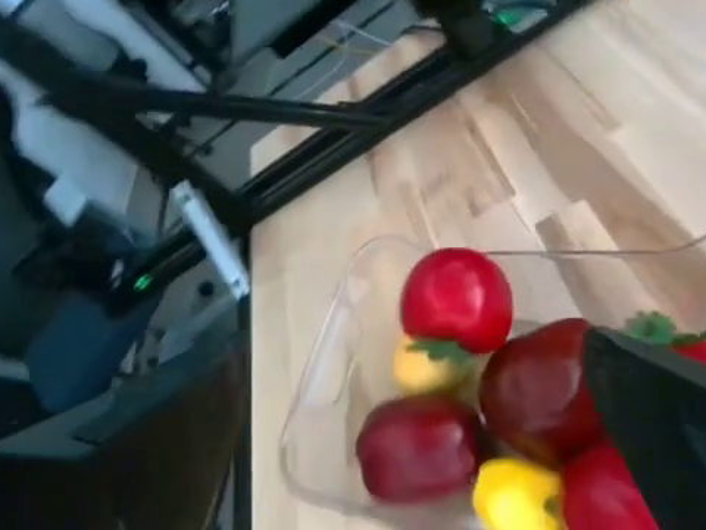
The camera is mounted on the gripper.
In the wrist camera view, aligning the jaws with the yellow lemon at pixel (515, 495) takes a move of 2.5 inches right and 5.8 inches down.
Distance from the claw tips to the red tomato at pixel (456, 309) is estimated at 6.5 inches.
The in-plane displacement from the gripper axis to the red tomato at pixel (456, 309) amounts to 1.3 inches right and 2.4 inches down.
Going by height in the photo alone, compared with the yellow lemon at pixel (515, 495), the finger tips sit higher.
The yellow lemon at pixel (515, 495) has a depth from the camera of 10.0 inches.
